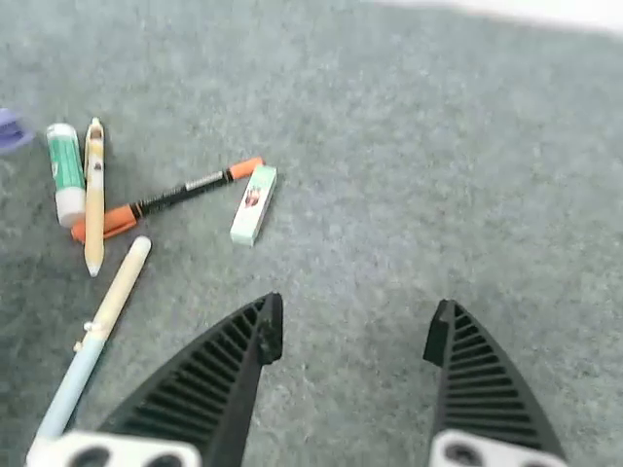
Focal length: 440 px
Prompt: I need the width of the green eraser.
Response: 18 mm.

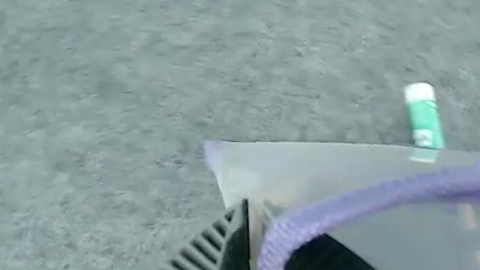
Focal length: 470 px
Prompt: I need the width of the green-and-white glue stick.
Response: 20 mm.

